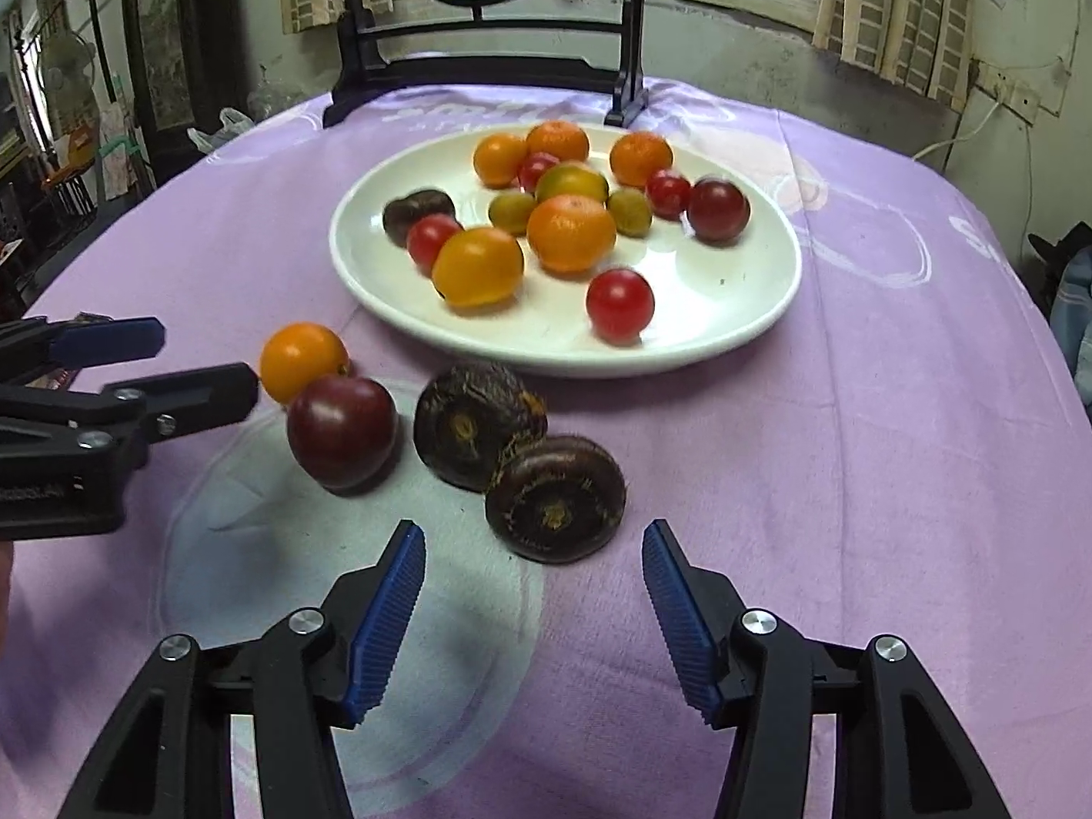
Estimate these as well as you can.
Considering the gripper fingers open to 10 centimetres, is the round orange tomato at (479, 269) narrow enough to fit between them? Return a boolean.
true
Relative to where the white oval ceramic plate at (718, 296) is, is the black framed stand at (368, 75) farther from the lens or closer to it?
farther
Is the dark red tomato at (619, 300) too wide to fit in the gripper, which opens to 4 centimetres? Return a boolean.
false
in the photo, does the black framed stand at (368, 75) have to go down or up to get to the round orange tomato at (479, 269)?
down
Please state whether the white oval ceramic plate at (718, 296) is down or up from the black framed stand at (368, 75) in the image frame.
down
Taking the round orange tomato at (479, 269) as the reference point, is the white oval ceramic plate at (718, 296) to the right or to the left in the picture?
right
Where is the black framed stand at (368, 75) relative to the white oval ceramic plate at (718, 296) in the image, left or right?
left
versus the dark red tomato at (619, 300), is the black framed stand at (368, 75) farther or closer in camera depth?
farther
